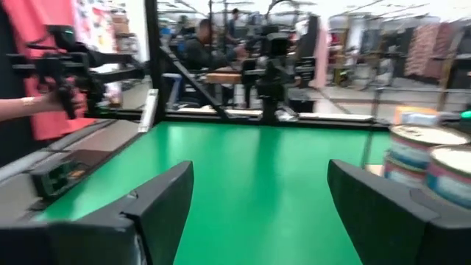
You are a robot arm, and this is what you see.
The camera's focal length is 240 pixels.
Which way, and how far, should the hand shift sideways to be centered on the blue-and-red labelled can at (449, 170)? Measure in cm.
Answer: right by 21.6cm
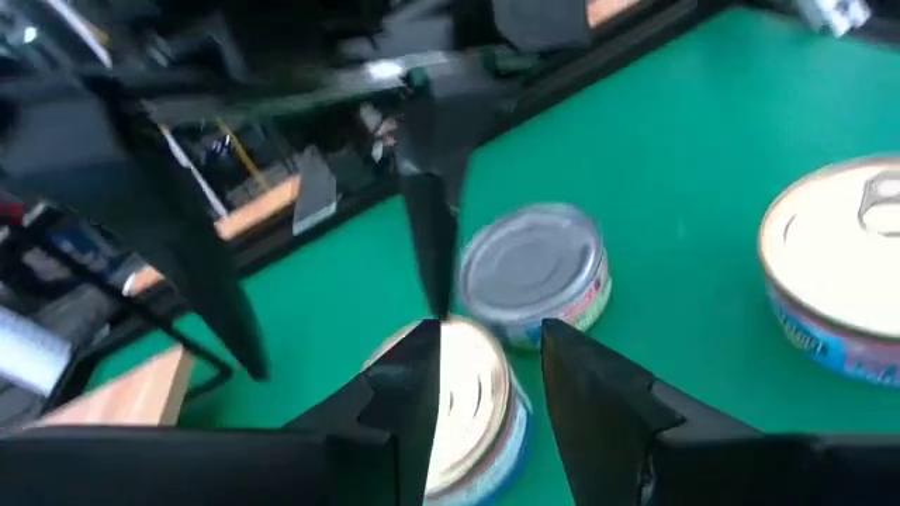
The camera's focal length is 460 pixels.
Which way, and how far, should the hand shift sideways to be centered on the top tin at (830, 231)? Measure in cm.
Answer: right by 13.4cm
